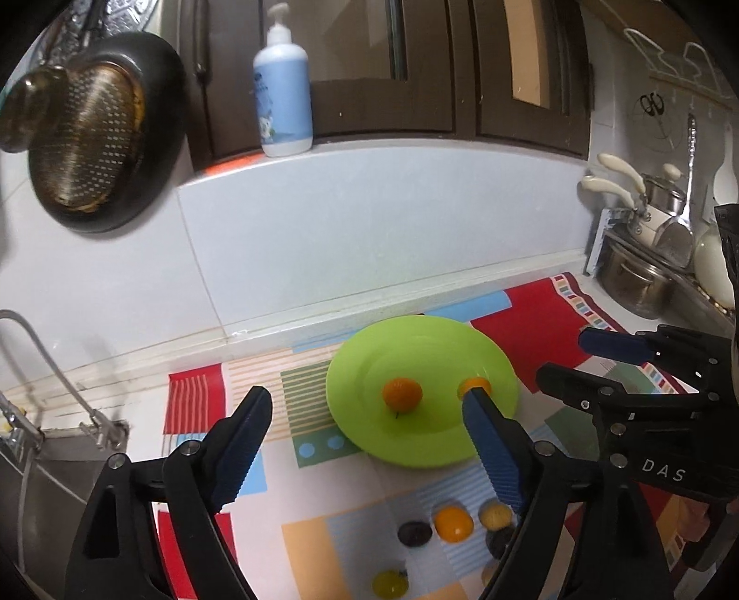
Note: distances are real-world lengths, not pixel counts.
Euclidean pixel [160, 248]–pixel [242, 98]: 20.0 centimetres
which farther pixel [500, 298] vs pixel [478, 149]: Pixel [500, 298]
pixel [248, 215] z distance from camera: 27.7 centimetres
